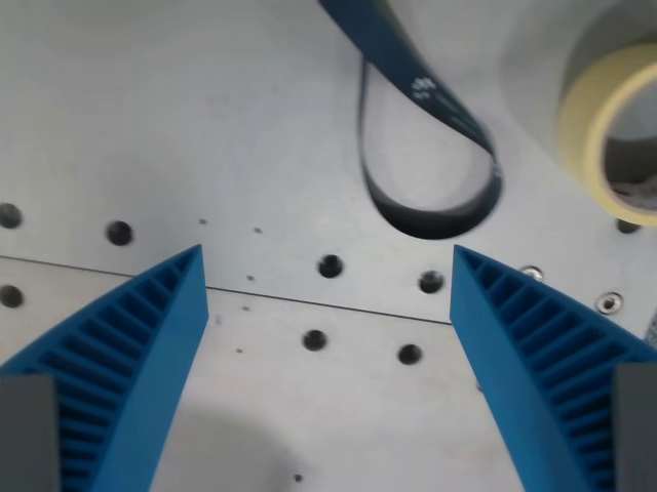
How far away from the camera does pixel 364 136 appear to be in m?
0.39

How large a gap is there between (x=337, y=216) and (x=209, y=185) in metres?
0.09

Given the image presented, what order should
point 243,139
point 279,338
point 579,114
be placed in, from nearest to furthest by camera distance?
point 579,114 < point 243,139 < point 279,338

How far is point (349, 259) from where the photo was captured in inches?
16.68

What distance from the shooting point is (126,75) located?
1.207 ft

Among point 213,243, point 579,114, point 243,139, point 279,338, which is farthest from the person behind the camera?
point 279,338

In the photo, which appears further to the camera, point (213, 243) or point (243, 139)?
point (213, 243)

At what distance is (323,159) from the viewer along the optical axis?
1.285 feet

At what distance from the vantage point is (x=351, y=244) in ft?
1.37

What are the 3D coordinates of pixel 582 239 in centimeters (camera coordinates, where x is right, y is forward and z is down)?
(16.8, 41.9, -0.9)

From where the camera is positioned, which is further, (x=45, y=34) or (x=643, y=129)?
(x=643, y=129)

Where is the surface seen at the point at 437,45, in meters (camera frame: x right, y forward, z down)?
(0.061, 0.362, -0.120)

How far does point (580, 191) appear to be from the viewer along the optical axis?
1.326ft

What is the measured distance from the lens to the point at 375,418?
0.48 meters

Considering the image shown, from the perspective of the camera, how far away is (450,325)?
448 millimetres

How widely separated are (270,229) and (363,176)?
0.234 ft

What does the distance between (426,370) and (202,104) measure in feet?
0.82

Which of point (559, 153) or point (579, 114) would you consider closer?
point (579, 114)

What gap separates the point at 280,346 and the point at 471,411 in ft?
0.52

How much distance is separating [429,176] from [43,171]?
0.24 m

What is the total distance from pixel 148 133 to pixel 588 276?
0.31 m

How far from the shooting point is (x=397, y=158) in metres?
0.39

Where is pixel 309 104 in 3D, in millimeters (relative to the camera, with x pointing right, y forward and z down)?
(-14, 376, -90)
